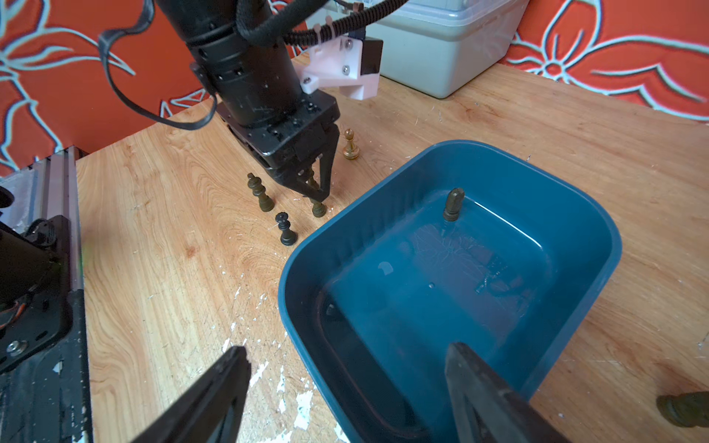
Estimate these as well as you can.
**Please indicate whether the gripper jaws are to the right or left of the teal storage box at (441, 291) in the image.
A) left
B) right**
A

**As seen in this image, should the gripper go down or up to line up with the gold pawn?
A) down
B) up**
B

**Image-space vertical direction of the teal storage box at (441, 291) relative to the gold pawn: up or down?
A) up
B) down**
B

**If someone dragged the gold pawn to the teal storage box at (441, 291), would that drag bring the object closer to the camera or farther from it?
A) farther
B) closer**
B

